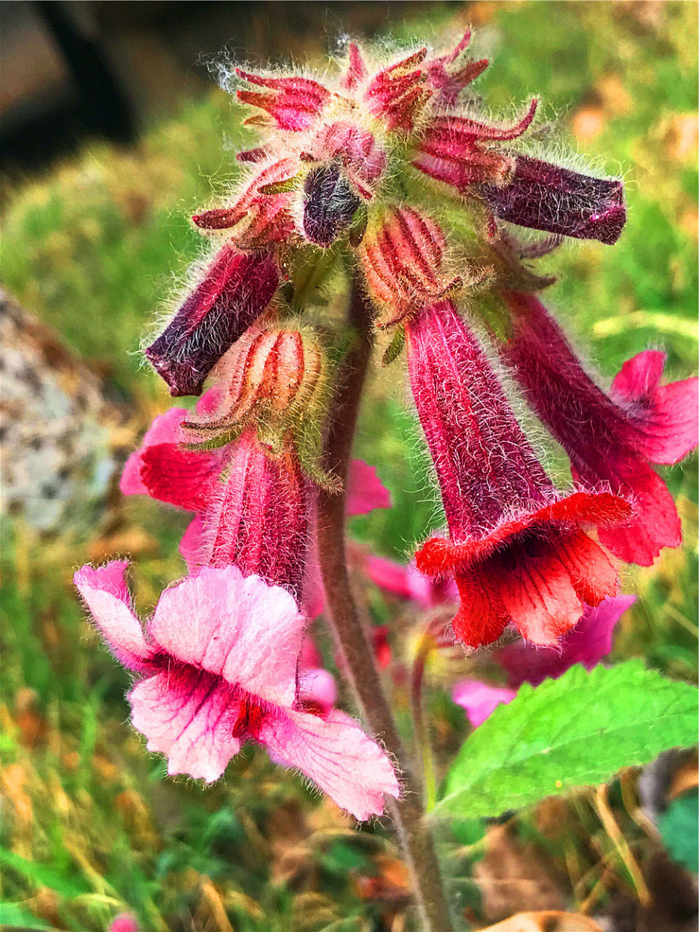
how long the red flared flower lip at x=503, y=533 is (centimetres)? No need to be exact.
2 cm

